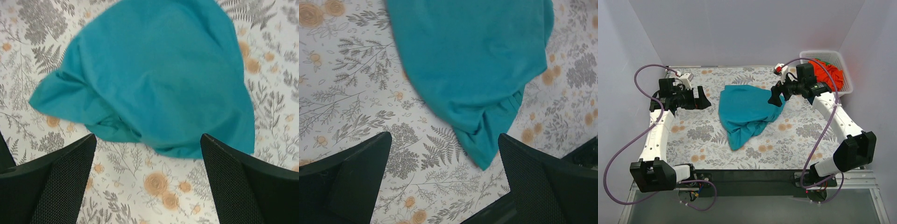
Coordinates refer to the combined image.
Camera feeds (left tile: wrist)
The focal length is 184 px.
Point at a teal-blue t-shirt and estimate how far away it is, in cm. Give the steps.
Location: (159, 75)
Endpoints: (42, 79), (244, 79)
Apparent size = 244 - 42 = 202 px
Real size ≈ 39.8 cm
Distance = focal length · real size / apparent size = 184 · 39.8 / 202 = 36.3 cm
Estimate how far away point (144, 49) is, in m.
0.365
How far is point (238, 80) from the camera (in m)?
0.345
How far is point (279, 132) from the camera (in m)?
0.342
